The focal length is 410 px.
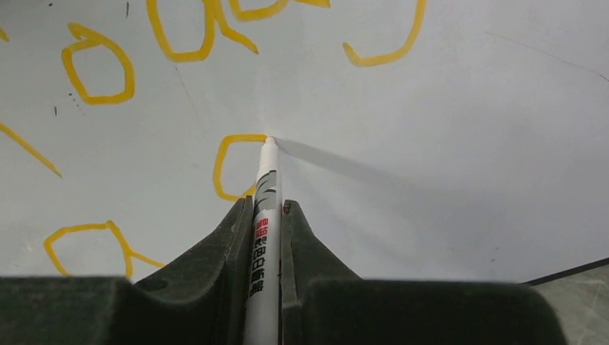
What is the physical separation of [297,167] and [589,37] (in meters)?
0.135

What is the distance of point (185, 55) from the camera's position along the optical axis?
0.518 feet

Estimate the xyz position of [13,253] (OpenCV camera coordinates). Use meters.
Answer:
(-0.156, 0.043, 0.214)

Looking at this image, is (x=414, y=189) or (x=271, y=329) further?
(x=414, y=189)

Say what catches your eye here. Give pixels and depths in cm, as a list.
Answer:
- white marker (262, 235): 12.2 cm

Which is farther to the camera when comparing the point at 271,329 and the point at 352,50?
the point at 352,50

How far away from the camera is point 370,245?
0.237 metres

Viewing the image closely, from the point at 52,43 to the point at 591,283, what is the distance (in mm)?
345

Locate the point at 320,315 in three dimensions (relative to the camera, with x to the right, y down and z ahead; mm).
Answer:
(1, 12, 35)

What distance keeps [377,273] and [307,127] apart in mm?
114

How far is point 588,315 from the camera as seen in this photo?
0.290 m

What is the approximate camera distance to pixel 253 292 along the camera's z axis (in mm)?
100

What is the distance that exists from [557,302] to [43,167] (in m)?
0.326

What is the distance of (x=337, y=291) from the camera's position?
3.4 centimetres

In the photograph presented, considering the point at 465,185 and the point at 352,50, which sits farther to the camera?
the point at 465,185

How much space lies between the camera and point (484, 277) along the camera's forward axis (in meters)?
0.265

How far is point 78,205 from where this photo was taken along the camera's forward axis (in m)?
0.198

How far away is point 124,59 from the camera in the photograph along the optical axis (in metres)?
0.156
